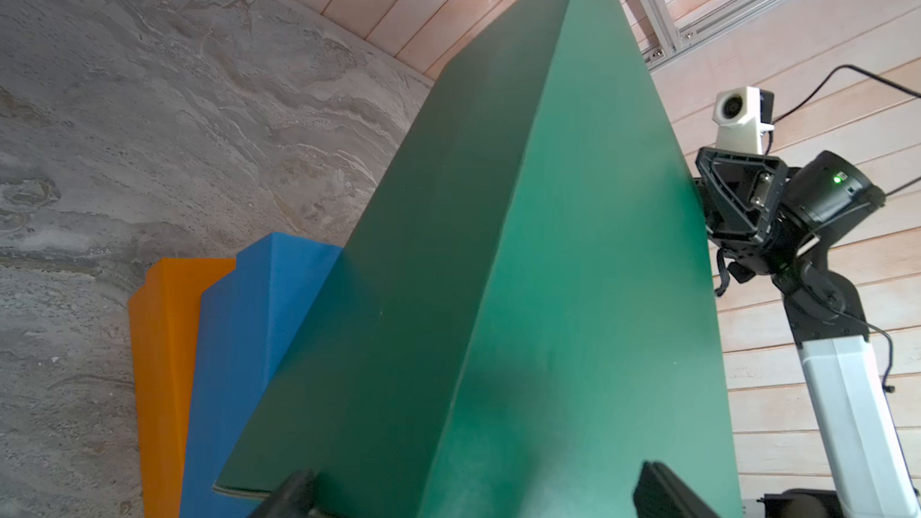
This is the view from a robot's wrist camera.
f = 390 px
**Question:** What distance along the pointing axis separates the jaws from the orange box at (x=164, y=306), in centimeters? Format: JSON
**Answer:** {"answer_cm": 14.3}

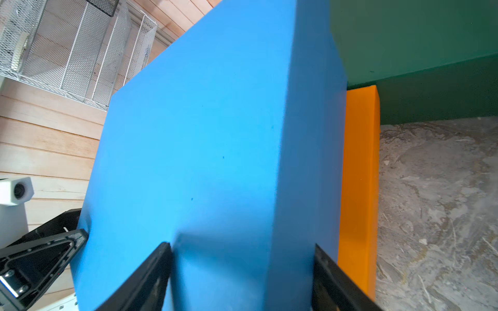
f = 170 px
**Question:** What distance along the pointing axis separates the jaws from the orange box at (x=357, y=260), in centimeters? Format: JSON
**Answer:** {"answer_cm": 2.4}

